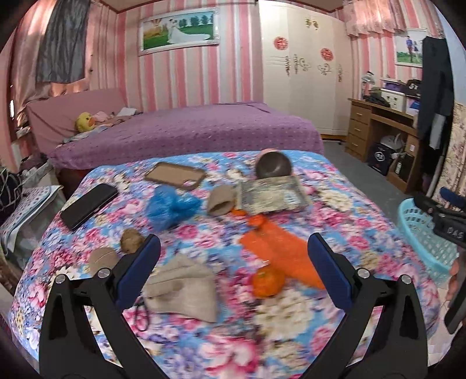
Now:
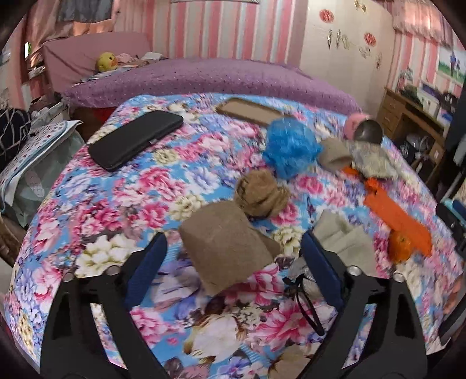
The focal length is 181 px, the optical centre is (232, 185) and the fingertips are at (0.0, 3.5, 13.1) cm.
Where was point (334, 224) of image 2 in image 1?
[178, 262]
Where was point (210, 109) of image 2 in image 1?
[140, 176]
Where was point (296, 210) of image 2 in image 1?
[165, 253]
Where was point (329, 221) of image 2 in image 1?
[173, 261]
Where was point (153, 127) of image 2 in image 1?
[97, 198]
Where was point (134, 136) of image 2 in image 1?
[86, 206]
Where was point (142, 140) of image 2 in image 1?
[90, 209]
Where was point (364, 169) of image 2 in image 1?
[250, 207]
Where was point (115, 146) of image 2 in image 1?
[75, 213]
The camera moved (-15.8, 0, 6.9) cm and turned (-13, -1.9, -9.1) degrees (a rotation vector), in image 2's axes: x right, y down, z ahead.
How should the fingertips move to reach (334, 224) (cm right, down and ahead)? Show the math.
Same point in image 1: (178, 262)
Lens distortion: too large to triangulate
Estimated depth ≈ 13.9 cm
Right of the camera ≈ 9.0 cm
Down from the camera ≈ 3.4 cm
From the fingertips = (right, down, depth) − fingertips = (9.0, 3.4, 13.9) − (0.0, 3.5, 13.1) = (9.0, -0.1, 0.8) cm
Between the fingers? no
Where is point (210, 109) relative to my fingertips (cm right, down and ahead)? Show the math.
Same point in image 1: (140, 176)
Lens distortion: too large to triangulate
Estimated depth ≈ 32.4 cm
Right of the camera ≈ -4.3 cm
Down from the camera ≈ -14.7 cm
From the fingertips = (right, down, depth) − fingertips = (-4.3, -14.7, 32.4) − (0.0, 3.5, 13.1) = (-4.3, -18.2, 19.3) cm
Between the fingers? no
